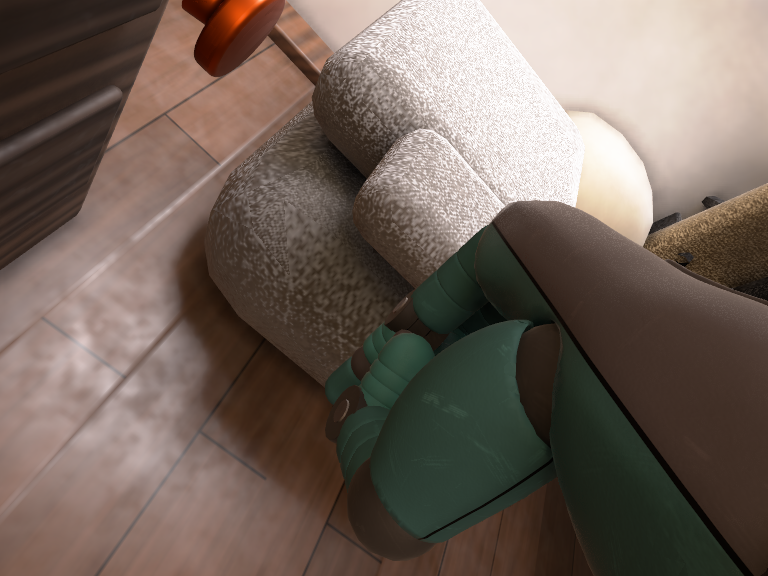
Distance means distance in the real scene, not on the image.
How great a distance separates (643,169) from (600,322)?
4.542ft

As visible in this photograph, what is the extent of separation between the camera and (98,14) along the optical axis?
35.5 centimetres

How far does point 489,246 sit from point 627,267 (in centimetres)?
3.9

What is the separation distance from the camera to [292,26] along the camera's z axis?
124.7cm

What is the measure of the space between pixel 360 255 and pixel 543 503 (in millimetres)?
920

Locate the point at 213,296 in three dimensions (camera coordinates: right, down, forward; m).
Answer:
(-0.307, 0.015, 0.878)

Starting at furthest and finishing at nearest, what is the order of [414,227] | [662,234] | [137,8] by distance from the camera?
[662,234]
[414,227]
[137,8]

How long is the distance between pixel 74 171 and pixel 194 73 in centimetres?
58.2

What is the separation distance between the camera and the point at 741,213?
1068 millimetres

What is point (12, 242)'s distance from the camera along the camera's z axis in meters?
0.628

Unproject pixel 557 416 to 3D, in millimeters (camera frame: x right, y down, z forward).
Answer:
(26, 19, 72)

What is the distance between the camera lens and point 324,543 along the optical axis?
0.841m

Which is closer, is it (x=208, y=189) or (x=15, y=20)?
(x=15, y=20)

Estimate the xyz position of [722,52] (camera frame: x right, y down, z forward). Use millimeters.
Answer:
(740, -515, 1064)

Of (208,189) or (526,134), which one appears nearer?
(526,134)

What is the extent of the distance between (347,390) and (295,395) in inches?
31.56

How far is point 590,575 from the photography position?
1.263 m

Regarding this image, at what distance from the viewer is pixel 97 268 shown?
30.30 inches

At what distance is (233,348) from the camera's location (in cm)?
86.6

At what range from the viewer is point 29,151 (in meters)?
0.433

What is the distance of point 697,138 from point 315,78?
96.7 centimetres

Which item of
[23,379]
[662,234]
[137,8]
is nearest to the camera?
[137,8]

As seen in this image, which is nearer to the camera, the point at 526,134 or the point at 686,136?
the point at 526,134
